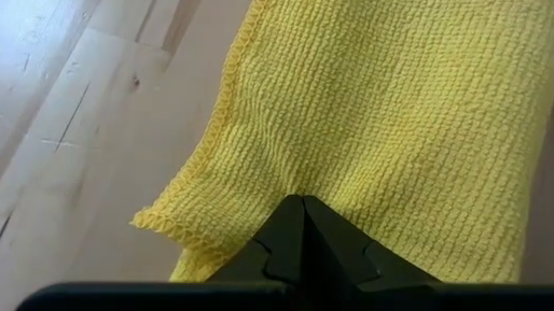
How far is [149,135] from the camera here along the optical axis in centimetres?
12.5

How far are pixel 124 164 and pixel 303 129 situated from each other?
65mm

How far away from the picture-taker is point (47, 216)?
12.2 centimetres

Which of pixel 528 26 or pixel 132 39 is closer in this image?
pixel 528 26

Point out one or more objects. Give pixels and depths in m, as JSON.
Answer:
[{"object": "folded yellow microfiber towel", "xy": [401, 96], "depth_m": 0.112}]

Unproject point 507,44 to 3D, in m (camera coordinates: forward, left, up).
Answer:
(0.104, -0.069, 0.033)

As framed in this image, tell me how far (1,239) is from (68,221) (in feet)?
0.085

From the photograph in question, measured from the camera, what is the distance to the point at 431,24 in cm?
11.7

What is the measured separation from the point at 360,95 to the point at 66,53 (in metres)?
0.116

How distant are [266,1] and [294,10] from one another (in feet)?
0.034

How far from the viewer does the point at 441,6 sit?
11.7cm

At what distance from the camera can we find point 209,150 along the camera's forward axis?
107 mm

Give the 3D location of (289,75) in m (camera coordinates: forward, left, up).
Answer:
(0.111, -0.004, 0.025)

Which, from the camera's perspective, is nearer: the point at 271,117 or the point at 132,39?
the point at 271,117

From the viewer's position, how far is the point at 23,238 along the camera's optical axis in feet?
0.397

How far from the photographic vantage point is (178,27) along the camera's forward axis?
0.134 meters

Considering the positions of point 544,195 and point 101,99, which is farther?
point 101,99

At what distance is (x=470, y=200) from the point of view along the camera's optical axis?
0.095 metres
